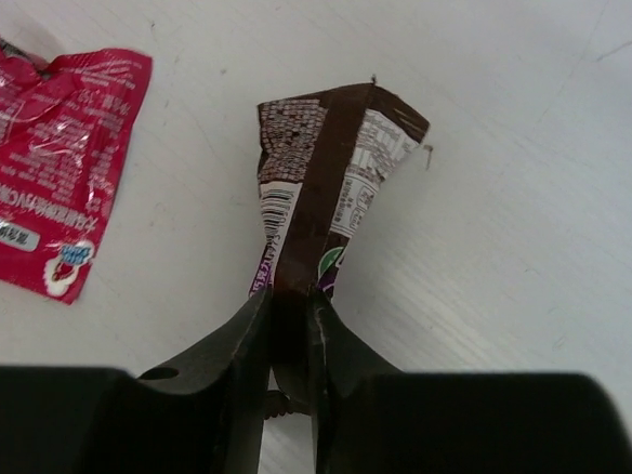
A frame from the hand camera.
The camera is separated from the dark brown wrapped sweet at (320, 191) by 13 centimetres.
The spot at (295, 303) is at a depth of 13 centimetres.
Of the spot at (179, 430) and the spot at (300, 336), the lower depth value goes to the spot at (179, 430).
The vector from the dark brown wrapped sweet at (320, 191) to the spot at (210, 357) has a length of 7 centimetres.
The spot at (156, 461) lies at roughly 4 centimetres from the camera.
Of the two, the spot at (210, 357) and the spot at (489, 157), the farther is the spot at (489, 157).
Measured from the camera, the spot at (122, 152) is 17 centimetres away.
